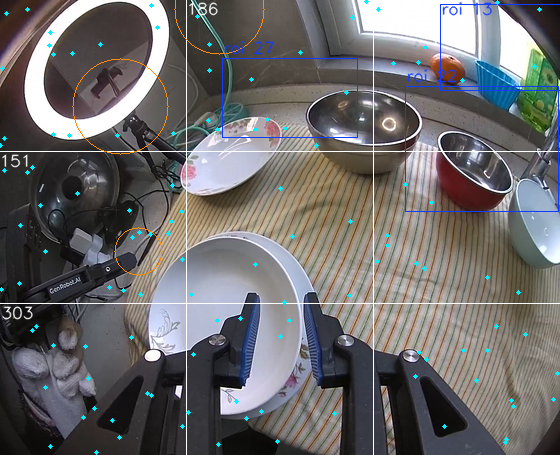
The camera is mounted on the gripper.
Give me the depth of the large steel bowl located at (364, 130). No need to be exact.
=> Roughly 25 cm
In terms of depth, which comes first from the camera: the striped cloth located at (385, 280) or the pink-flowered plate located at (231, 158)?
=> The striped cloth
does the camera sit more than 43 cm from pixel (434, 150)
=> Nope
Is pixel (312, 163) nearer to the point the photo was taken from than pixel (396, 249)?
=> Nope
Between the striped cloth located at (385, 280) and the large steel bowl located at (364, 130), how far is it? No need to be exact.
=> Roughly 20 cm
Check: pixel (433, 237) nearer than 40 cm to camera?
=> Yep
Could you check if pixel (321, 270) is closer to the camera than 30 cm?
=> Yep
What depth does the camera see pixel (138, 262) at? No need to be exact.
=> Roughly 33 cm
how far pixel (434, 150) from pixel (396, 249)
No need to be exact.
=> Roughly 18 cm
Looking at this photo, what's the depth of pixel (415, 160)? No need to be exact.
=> Roughly 24 cm
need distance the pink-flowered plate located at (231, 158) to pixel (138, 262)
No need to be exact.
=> Roughly 25 cm
